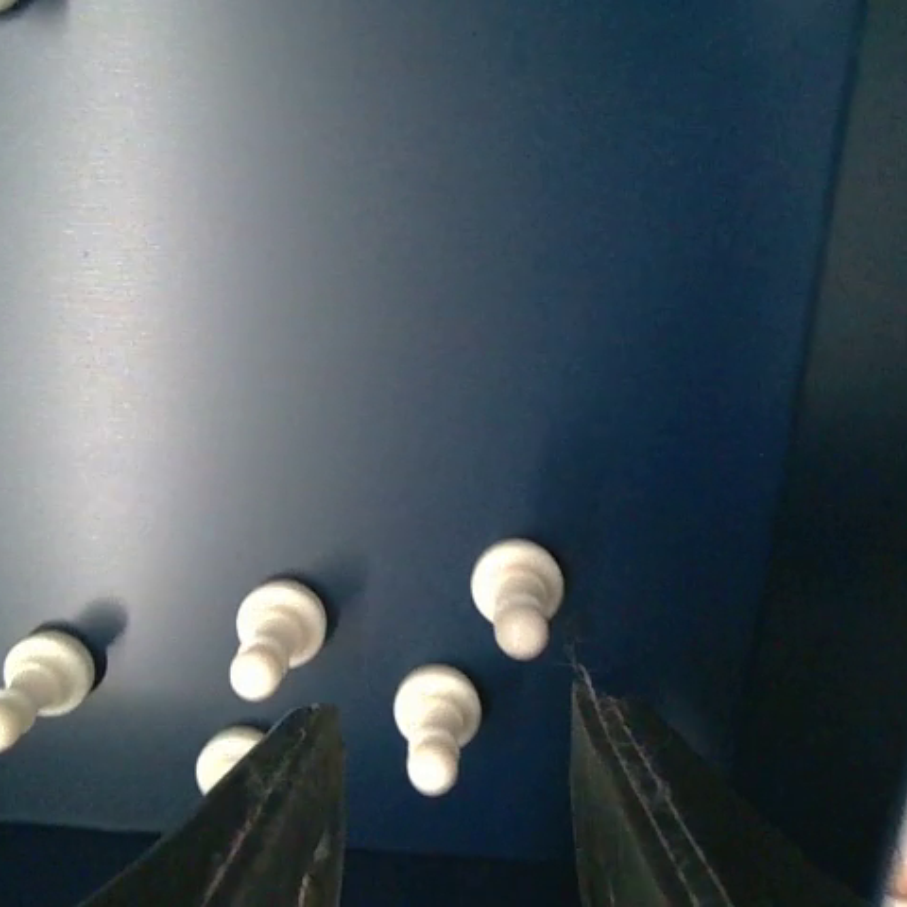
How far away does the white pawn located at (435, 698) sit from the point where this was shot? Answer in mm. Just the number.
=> 146
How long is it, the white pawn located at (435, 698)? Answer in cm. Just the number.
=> 2.2
